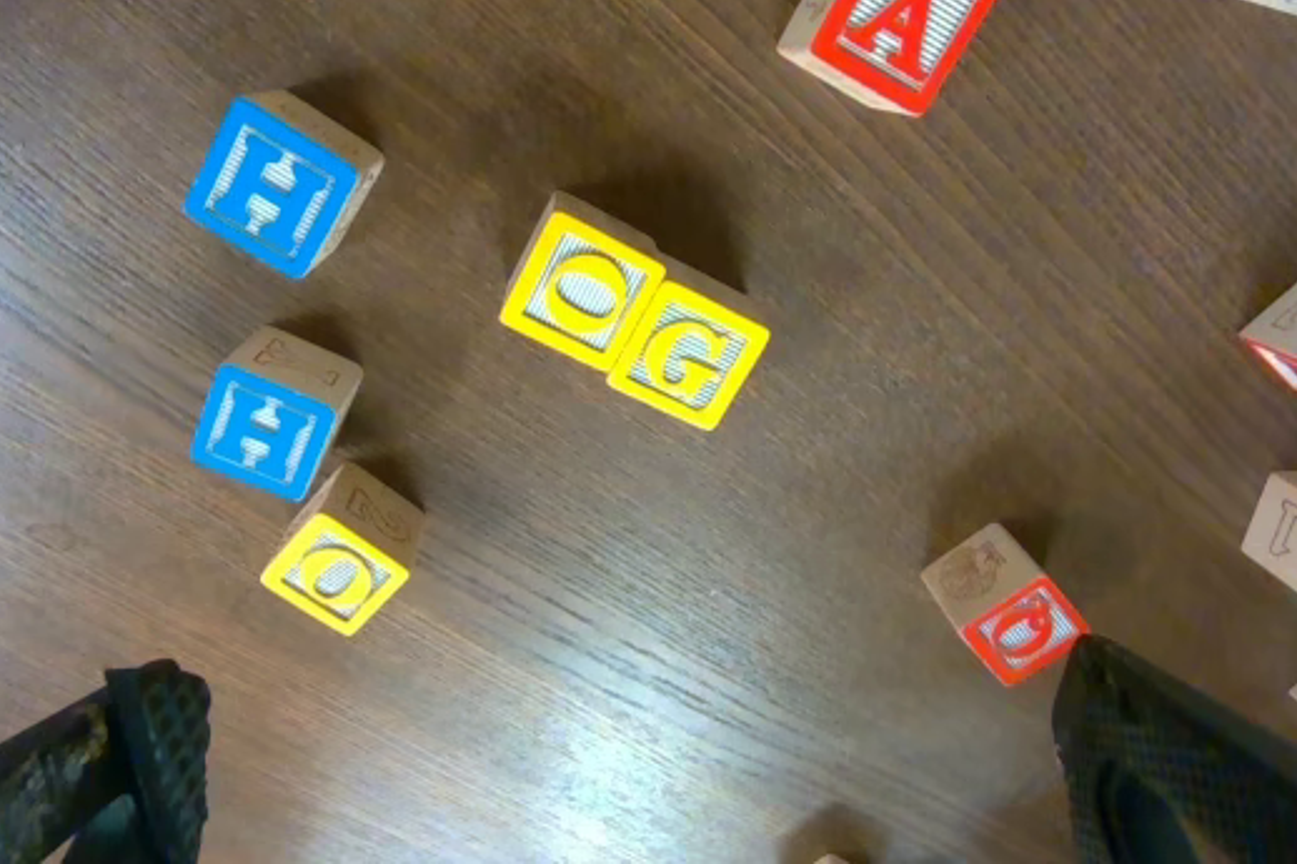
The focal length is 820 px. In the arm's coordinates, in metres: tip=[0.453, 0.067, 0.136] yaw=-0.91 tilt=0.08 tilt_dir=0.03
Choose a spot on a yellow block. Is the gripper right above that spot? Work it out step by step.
Yellow block: pixel (692, 351)
Spot straight below the gripper: (582, 372)
Error right in the picture: about 0.027 m
Error up in the picture: about 0.006 m
Picture right, in the arm's axes = (cos(yaw), sin(yaw)) = (cos(-0.91), sin(-0.91)) = (0.614, -0.790)
Picture up, in the arm's axes = (-sin(yaw), cos(yaw)) = (0.790, 0.614)
Move = error right * picture right + error up * picture up = 0.027 * (0.614, -0.790) + 0.006 * (0.790, 0.614) = (0.021, -0.018) m
Goal = tip + move = (0.453, 0.067) + (0.021, -0.018) = (0.474, 0.049) m
Distance to move = sqrt(0.021^2 + (-0.018)^2) = 0.028 m
Lined up (within 0.02 m)? 0.028 >= 0.02, so no
